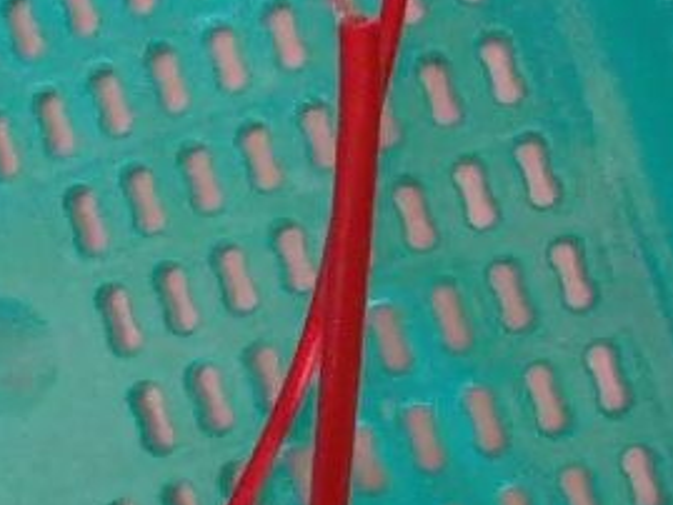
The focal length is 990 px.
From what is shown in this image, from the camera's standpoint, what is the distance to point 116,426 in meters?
0.141

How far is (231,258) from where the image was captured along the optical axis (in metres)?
0.143

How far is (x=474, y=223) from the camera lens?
14.0 centimetres

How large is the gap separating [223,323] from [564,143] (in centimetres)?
5.4

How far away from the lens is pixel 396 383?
0.138 meters

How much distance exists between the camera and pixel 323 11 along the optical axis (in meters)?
0.143

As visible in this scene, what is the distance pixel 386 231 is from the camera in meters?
0.140

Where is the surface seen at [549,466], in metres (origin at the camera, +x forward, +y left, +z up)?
(0.135, -0.029, -0.030)

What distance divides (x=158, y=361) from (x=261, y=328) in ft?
0.052

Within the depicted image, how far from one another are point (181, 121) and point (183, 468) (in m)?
0.050

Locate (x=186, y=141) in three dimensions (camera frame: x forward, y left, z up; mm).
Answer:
(143, 22, 16)

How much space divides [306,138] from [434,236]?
0.075ft

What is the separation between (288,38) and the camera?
5.69 inches

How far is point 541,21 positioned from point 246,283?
0.179 ft

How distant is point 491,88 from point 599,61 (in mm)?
15

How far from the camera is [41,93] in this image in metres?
0.146

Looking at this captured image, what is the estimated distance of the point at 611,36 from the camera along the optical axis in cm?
13.5

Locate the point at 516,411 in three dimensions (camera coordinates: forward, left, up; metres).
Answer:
(0.136, -0.025, -0.022)
